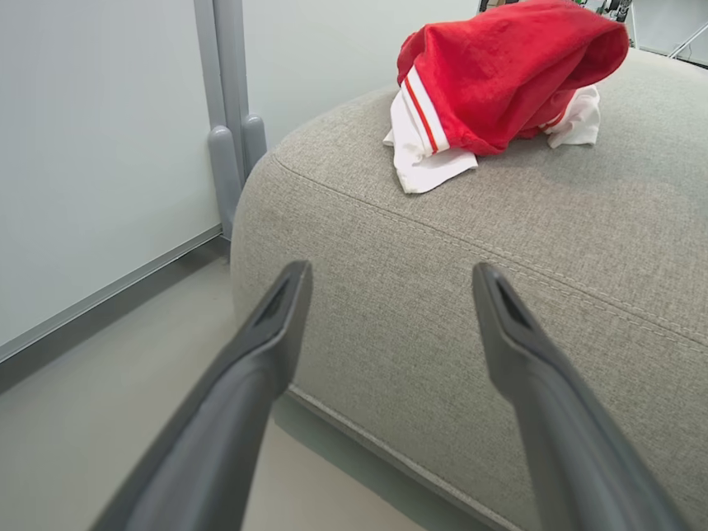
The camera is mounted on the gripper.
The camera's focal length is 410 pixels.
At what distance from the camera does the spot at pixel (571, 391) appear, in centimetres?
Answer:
It's roughly 6.3 centimetres from the lens.
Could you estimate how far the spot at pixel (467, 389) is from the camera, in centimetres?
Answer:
Roughly 26.5 centimetres.
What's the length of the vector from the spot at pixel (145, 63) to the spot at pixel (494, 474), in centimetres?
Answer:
54.1 centimetres or so.
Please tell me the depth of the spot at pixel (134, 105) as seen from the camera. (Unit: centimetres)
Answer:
Its depth is about 47.2 centimetres.
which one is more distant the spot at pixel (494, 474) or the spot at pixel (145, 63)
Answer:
The spot at pixel (145, 63) is the farther one.
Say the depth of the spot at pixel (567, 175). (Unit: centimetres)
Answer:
The spot at pixel (567, 175) sits about 28.0 centimetres away.
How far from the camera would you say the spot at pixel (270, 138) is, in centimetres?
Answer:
Around 68.6 centimetres.
